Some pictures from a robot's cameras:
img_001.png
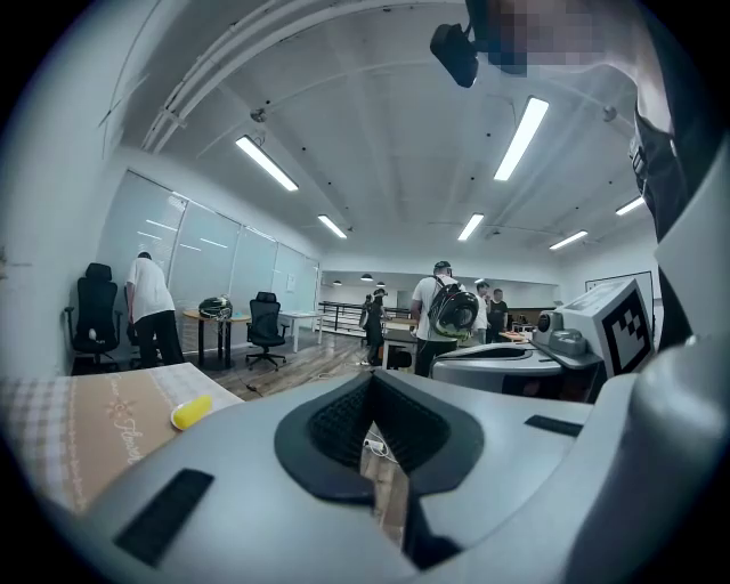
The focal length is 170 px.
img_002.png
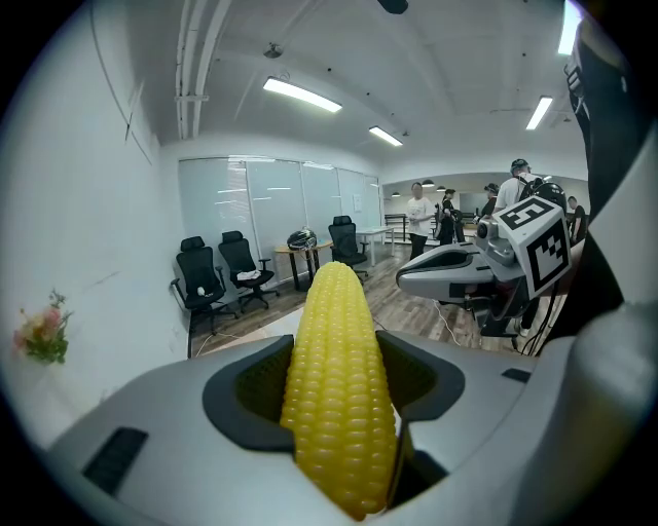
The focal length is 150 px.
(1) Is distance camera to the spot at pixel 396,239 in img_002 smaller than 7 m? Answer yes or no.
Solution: Yes
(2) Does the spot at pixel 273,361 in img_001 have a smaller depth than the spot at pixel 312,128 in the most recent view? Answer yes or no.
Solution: Yes
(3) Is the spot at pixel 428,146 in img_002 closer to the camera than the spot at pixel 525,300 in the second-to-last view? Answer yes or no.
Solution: Yes
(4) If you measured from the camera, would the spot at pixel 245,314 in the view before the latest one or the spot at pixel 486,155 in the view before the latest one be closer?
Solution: spot at pixel 486,155 in the view before the latest one
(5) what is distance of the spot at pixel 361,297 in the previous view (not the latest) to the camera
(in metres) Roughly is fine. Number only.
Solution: 6.1
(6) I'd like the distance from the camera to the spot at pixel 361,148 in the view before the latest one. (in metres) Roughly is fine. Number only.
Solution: 2.5
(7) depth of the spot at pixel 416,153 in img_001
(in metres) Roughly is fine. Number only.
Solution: 2.4
